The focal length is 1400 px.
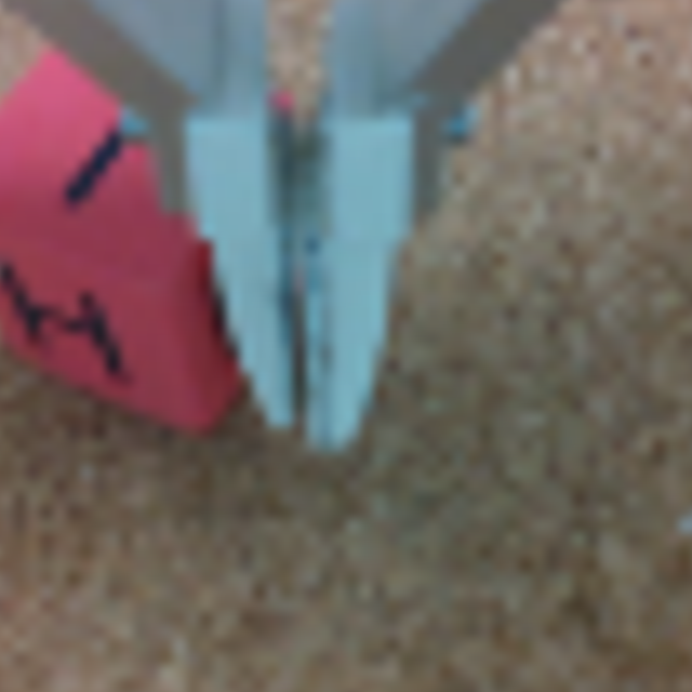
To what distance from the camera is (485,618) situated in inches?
7.03

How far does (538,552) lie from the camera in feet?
0.600

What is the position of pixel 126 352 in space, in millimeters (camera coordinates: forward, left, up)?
(178, 28, -1)

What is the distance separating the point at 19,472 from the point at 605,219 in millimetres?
93

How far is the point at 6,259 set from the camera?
0.178 meters

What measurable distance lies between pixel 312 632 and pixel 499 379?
45 mm

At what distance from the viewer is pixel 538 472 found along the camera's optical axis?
0.619 ft

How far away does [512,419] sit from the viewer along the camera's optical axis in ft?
0.634

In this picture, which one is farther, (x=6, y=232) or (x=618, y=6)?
(x=618, y=6)

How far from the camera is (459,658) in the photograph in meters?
0.176

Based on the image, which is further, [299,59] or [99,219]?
[299,59]

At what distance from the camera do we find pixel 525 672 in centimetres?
17.5

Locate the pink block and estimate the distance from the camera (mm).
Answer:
[73, 246], 162 mm

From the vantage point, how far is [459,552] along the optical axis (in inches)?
7.22

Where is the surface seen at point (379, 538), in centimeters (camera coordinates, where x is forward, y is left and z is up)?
(18.5, -0.4, -2.6)
